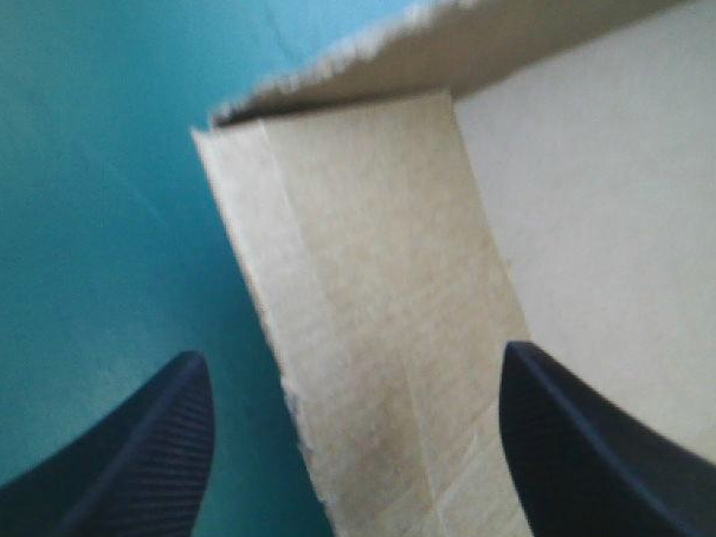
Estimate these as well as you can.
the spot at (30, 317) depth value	249 millimeters
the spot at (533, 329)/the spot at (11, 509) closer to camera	the spot at (11, 509)
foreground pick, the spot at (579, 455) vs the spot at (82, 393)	the spot at (579, 455)
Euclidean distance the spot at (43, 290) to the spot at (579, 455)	231 millimeters
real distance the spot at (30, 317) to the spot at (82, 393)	39 millimeters
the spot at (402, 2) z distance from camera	235 millimeters
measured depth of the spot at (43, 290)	248 millimeters
